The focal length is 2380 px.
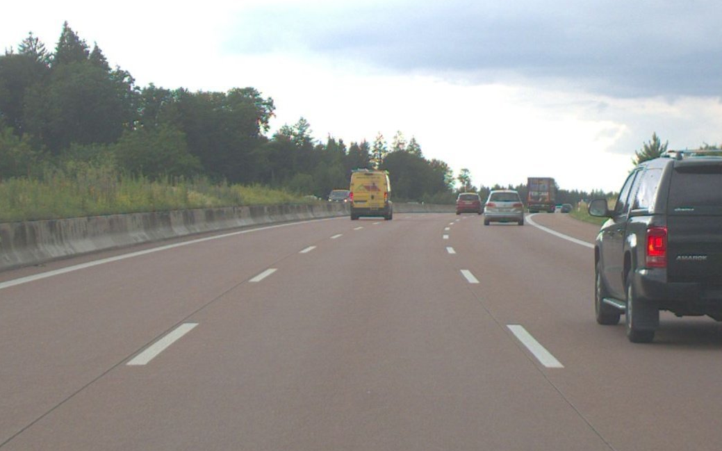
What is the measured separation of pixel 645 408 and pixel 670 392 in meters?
1.37

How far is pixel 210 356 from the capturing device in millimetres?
20457

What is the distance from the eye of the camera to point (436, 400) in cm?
1670

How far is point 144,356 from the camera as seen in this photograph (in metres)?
20.4

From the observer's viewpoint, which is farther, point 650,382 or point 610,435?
point 650,382

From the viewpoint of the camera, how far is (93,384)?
1769 centimetres

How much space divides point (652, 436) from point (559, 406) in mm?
1906

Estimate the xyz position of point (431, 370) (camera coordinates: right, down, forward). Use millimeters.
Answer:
(572, 1168, 19358)

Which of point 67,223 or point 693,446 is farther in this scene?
point 67,223

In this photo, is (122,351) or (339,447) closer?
(339,447)

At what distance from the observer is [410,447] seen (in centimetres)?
1378

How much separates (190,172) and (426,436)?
65030 millimetres

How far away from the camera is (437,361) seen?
2021 cm

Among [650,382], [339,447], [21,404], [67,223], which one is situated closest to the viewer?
[339,447]

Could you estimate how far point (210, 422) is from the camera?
15046 millimetres

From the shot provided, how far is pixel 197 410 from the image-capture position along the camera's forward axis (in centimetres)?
1579

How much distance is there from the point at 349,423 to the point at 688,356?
673 cm

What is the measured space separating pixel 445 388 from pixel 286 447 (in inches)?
169

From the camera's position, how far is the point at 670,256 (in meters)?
20.5

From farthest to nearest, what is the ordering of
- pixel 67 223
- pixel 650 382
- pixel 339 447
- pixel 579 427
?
1. pixel 67 223
2. pixel 650 382
3. pixel 579 427
4. pixel 339 447

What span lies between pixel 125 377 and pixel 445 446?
5.22 metres

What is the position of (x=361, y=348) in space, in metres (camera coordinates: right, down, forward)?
(0.00, 1.12, 21.79)

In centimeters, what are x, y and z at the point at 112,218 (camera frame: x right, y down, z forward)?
(-573, -16, 5478)
